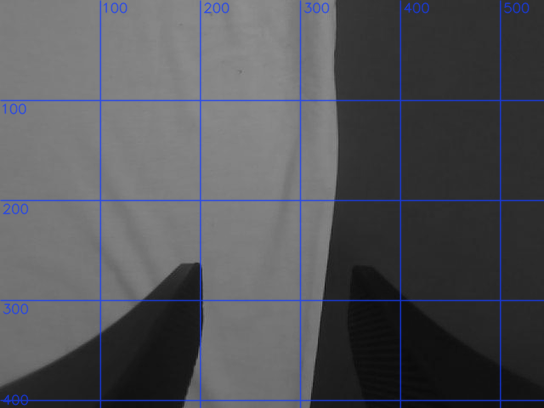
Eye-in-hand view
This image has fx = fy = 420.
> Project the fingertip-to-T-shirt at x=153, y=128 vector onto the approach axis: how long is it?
About 22.4 cm.
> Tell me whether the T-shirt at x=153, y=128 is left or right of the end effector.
Left.
